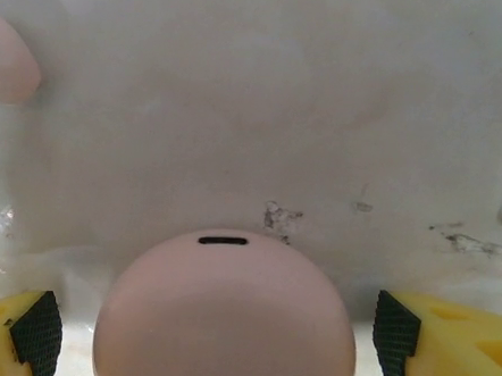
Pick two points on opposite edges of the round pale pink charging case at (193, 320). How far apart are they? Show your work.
Real span ~ 4.6 cm
Edge pixels: (98, 320), (349, 320)
Span in pixels = 349 - 98 = 251 px
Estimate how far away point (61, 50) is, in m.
0.079
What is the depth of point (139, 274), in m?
0.080
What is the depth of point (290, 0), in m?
0.075
